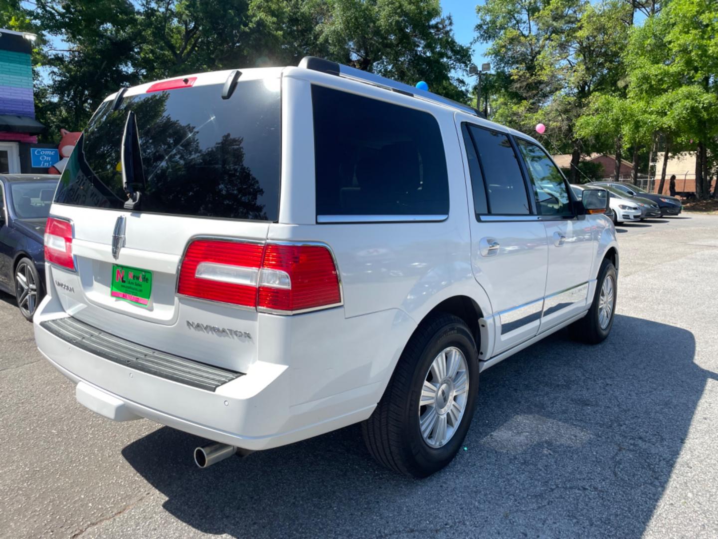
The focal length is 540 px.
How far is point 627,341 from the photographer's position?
5582mm

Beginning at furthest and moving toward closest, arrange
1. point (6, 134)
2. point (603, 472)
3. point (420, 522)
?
point (6, 134)
point (603, 472)
point (420, 522)

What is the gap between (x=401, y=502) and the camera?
2721mm

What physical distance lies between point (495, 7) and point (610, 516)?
38330 mm

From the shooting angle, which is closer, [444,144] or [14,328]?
[444,144]

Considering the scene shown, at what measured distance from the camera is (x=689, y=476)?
302 cm

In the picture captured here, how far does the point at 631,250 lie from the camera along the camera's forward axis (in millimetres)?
12430

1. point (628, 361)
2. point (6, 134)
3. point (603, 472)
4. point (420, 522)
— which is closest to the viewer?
point (420, 522)

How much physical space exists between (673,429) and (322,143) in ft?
9.87

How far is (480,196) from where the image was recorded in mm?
3342

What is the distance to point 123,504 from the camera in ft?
8.78

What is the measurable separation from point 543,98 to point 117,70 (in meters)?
23.8

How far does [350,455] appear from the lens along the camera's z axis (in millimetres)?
3164

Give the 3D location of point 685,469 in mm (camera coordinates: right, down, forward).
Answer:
(1850, 1132, 3088)

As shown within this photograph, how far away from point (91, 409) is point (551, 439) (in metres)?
2.62

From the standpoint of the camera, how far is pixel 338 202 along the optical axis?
7.71 feet

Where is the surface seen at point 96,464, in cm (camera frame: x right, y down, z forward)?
(-146, 109, 304)

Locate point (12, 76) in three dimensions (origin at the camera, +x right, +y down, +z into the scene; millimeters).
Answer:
(-10711, -5976, 16844)

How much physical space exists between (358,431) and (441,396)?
0.76m

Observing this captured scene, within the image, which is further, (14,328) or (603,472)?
(14,328)

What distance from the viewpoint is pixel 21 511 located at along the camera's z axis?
2609mm

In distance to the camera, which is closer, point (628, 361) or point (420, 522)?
point (420, 522)

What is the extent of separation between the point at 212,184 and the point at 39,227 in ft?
14.7
